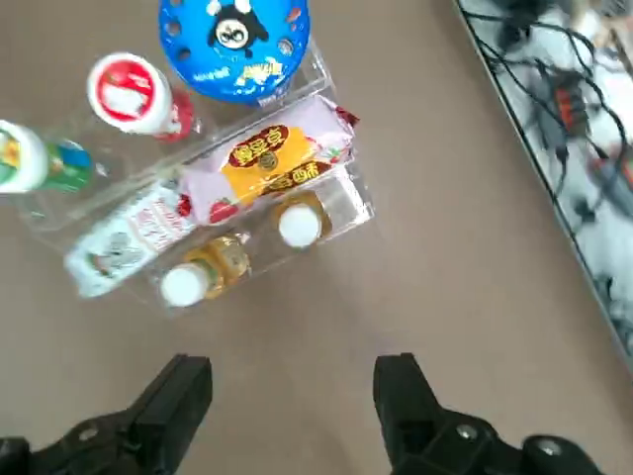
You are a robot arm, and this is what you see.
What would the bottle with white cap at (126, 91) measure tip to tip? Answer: 9.6 cm.
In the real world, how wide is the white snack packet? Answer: 5.6 cm.
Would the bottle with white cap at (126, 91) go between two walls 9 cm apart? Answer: Yes.
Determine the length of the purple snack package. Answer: 16.7 cm.
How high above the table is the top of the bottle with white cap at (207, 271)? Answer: 16.0 cm.
